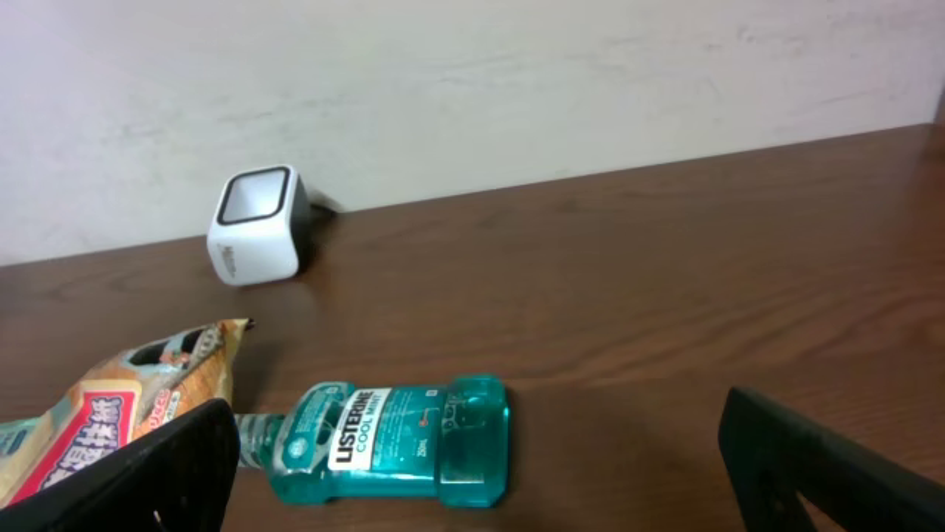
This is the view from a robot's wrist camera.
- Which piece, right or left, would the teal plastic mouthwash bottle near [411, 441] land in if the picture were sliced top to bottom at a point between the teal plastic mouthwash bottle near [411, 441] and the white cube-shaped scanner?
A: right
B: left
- A
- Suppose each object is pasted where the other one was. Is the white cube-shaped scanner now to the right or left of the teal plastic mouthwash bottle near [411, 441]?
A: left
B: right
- B
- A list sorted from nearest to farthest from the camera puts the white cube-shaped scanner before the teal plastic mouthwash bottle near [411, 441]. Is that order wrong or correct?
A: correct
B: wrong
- B
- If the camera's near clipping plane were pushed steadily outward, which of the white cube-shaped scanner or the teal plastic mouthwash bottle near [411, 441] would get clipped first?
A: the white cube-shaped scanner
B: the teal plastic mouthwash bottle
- B
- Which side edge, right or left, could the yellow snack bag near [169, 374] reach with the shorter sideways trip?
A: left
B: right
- A
